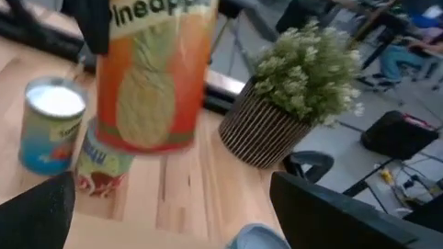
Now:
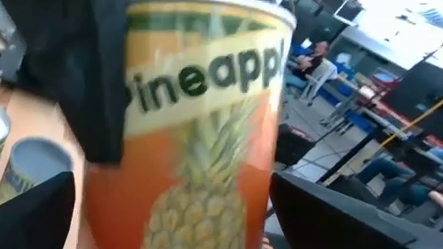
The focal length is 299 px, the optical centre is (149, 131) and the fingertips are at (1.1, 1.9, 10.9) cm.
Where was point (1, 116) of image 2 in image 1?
[79, 93]
